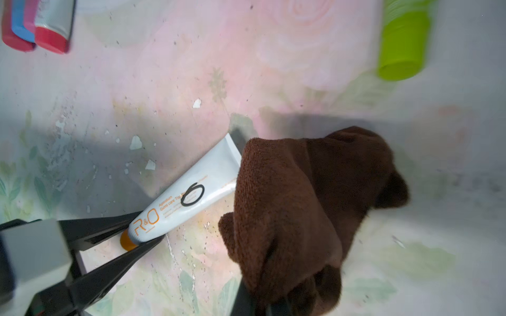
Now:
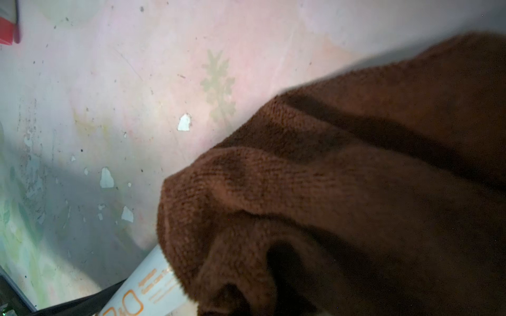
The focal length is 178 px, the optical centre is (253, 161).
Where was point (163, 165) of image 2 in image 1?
[181, 129]
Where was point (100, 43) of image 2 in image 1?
[142, 58]
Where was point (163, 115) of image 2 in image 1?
[183, 100]
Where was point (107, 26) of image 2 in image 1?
[149, 49]
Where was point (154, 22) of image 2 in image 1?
[181, 50]
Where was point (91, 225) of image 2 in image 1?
[117, 179]
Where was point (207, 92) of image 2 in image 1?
[211, 87]
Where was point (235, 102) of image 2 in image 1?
[226, 92]
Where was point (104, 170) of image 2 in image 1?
[135, 137]
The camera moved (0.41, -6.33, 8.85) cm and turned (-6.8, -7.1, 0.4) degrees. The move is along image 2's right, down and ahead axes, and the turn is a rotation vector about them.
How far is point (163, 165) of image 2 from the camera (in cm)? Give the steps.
Same point in image 1: (181, 129)
Lens distortion: small
Corrected for the turn = (181, 129) rotated by (6.8, 7.1, -0.4) degrees = (204, 109)
Parallax in y = 109 - 165 = -56 px
Pixels from centre = 109 - 161 = -52 px
Depth = (focal length * move down - pixels from centre * move ahead) / parallax = (178 * (-6.33) - (-52) * 8.85) / (-56) = (-1126.74 - (-460.2)) / (-56) = -666.54 / (-56) = 11.9 cm
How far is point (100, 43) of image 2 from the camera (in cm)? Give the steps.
Same point in image 1: (142, 58)
Lens distortion: small, but non-square pixels can throw off triangulation
Estimated depth ~ 13.6 cm
